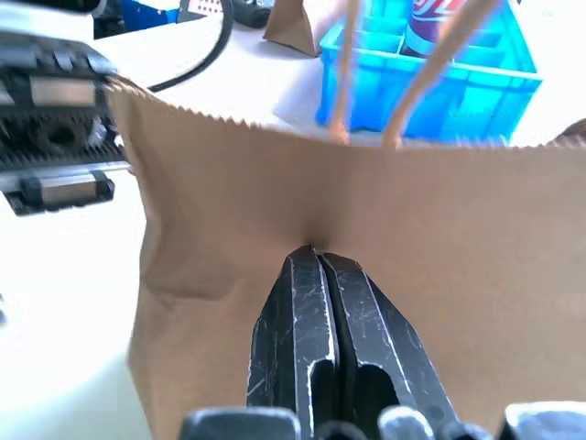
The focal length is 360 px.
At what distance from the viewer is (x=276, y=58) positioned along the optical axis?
19.58 inches

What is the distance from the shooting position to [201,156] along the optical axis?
0.297 feet

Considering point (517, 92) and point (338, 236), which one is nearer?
point (338, 236)

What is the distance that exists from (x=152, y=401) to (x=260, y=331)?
120 mm

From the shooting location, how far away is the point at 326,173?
85 mm

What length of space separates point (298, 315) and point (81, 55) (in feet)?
0.374

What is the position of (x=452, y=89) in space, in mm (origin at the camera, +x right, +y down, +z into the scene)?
(157, -124, 339)

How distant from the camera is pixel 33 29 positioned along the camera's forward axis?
11.8cm

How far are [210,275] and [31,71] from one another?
0.270 feet

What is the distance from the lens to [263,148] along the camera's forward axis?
0.276 ft

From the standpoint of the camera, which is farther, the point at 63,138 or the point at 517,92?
the point at 517,92

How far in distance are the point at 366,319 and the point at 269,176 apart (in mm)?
42

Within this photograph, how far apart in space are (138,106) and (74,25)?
6.9 cm

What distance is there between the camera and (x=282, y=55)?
0.503 metres

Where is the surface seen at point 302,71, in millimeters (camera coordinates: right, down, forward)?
(20, -197, 476)

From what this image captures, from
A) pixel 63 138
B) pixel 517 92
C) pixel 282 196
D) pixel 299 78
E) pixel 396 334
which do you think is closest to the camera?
pixel 396 334

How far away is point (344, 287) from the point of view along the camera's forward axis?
70mm

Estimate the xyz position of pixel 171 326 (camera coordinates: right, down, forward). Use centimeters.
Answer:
(-4.2, 3.9, 13.0)

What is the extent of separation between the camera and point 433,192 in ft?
0.282

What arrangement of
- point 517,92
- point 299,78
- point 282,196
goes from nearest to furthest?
1. point 282,196
2. point 517,92
3. point 299,78

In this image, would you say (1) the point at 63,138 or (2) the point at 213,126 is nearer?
(2) the point at 213,126

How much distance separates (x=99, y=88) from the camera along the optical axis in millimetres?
122

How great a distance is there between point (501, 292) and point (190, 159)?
3.74 inches
